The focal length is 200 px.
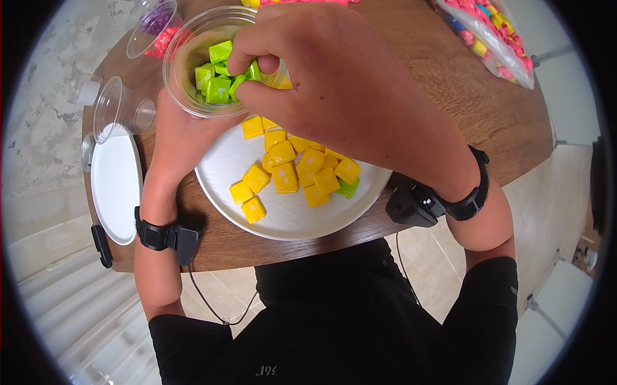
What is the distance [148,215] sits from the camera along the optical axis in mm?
173

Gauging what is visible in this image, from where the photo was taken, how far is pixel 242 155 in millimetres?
213

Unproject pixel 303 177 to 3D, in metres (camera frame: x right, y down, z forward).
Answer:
(0.000, -0.009, 0.202)

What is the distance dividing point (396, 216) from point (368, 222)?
0.066 metres

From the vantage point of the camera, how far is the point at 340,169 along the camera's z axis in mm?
190

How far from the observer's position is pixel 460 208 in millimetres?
121

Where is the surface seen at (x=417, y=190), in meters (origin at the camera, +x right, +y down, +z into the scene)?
(0.095, 0.003, 0.144)

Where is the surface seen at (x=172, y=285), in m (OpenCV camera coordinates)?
(-0.201, 0.151, 0.226)

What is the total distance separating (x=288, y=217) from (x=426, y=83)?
23.8cm

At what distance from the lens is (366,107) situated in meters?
0.079

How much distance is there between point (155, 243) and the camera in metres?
0.182

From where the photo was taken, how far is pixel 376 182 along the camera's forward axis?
7.81 inches

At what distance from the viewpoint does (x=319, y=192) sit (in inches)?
7.69

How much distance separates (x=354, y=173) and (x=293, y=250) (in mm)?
117

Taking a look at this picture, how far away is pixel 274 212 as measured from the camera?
0.215 m
